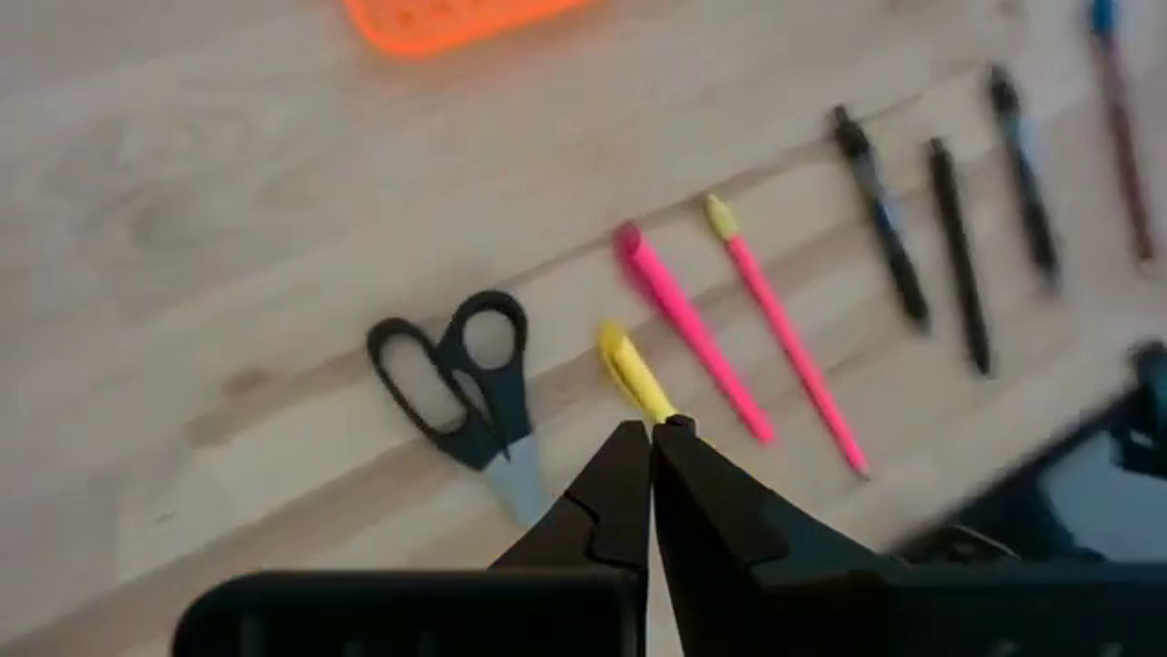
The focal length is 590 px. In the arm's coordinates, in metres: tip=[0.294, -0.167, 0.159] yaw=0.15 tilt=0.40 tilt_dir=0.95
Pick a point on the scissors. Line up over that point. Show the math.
Scissors: pixel (456, 378)
Going straight down, the gripper lands at: (511, 356)
Offset right in the image ≈ -0.024 m
Offset up in the image ≈ -0.011 m
Image right, in the arm's axes = (cos(yaw), sin(yaw)) = (cos(0.15), sin(0.15)) = (0.989, 0.149)
Image up, in the arm's axes = (-sin(yaw), cos(yaw)) = (-0.149, 0.989)
Move = offset right × image right + offset up × image up = -0.024 × (0.989, 0.149) + (-0.011) × (-0.149, 0.989) = (-0.022, -0.014) m
Target = tip + move = (0.294, -0.167) + (-0.022, -0.014) = (0.272, -0.181) m
Length of the move = √((-0.022)² + (-0.014)²) = 0.026 m
Lined up to begin with (within 0.02 m)? 0.026 ≥ 0.02, so no
